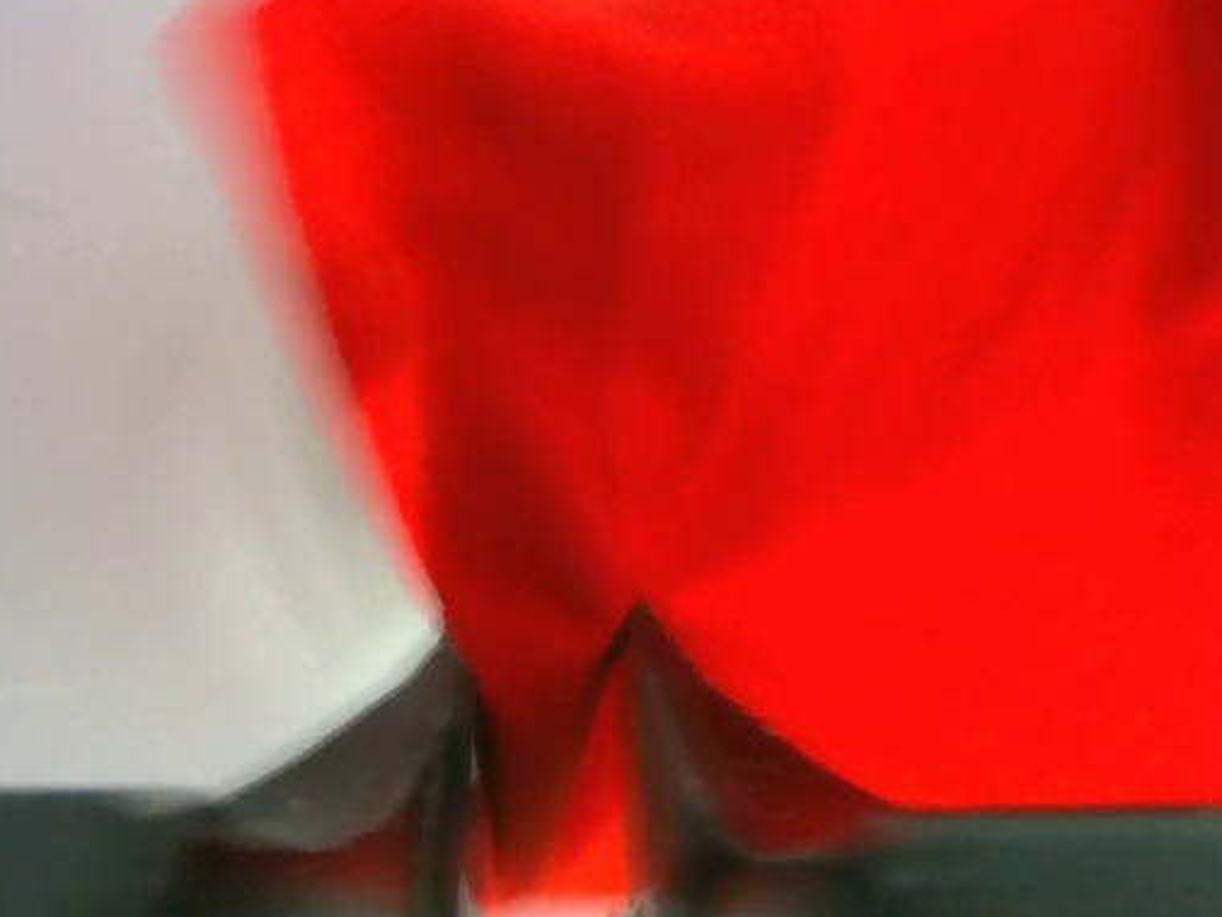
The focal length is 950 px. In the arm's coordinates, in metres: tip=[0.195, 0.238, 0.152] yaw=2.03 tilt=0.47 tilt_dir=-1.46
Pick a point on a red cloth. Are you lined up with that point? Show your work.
Red cloth: pixel (831, 293)
Where the gripper would land: (649, 472)
Gap right in the image ≈ 0.019 m
Gap up in the image ≈ 0.018 m
Image right, in the arm's axes = (cos(yaw), sin(yaw)) = (cos(2.03), sin(2.03)) = (-0.443, 0.896)
Image up, in the arm's axes = (-sin(yaw), cos(yaw)) = (-0.896, -0.443)
Move = gap right * image right + gap up * image up = 0.019 * (-0.443, 0.896) + 0.018 * (-0.896, -0.443) = (-0.025, 0.009) m
Goal = tip + move = (0.195, 0.238) + (-0.025, 0.009) = (0.170, 0.247) m
Length of the move = sqrt((-0.025)^2 + 0.009^2) = 0.027 m
Lined up (within 0.02 m)? 0.027 >= 0.02, so no
